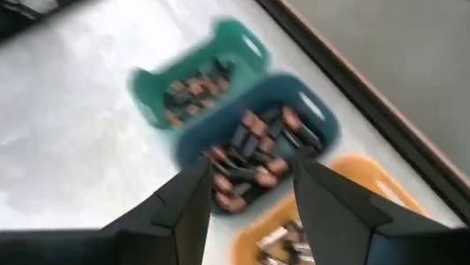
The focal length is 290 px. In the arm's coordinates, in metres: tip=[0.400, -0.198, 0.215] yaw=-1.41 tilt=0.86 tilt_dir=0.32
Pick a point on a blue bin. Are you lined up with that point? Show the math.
Blue bin: at (247, 145)
Where the gripper would land if lowered vertically: (275, 235)
Error right in the image: about -0.022 m
Error up in the image: about 0.090 m
Image right, in the arm's axes = (cos(yaw), sin(yaw)) = (cos(-1.41), sin(-1.41)) = (0.160, -0.987)
Image up, in the arm's axes = (-sin(yaw), cos(yaw)) = (0.987, 0.160)
Move = error right * image right + error up * image up = -0.022 * (0.160, -0.987) + 0.090 * (0.987, 0.160) = (0.085, 0.036) m
Goal = tip + move = (0.400, -0.198) + (0.085, 0.036) = (0.485, -0.162) m
Length of the move = sqrt(0.085^2 + 0.036^2) = 0.092 m
Lined up (within 0.02 m)? 0.092 >= 0.02, so no
